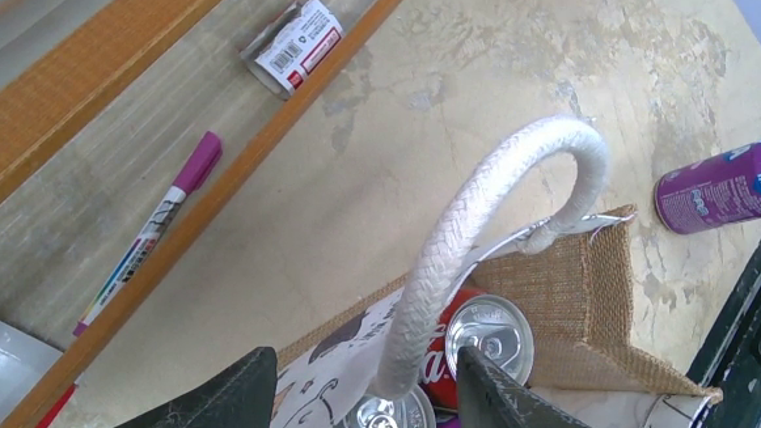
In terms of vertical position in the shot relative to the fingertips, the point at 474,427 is further down.
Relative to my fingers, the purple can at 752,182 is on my right.
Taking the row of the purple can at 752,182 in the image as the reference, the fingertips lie below it.
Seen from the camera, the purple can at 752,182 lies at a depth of 16.4 inches.
